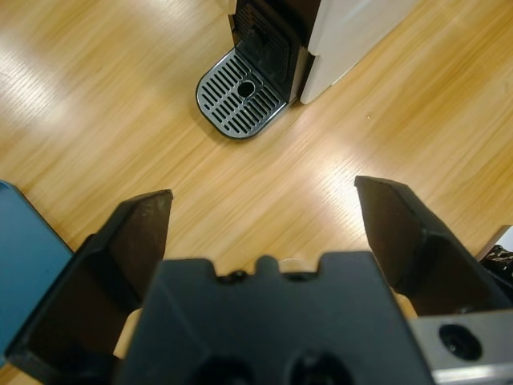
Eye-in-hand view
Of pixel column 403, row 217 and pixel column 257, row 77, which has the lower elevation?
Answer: Pixel column 257, row 77
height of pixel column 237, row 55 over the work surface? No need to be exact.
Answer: 1 in
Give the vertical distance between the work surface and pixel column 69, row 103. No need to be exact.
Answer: 0 in
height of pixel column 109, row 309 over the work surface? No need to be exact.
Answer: 8 in
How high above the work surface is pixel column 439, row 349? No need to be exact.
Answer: 9 in
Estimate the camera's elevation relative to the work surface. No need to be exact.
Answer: 11 in
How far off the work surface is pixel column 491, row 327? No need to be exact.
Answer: 9 in
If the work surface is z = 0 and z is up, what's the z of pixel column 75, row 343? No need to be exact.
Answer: 8 in
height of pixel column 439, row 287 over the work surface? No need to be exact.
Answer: 8 in
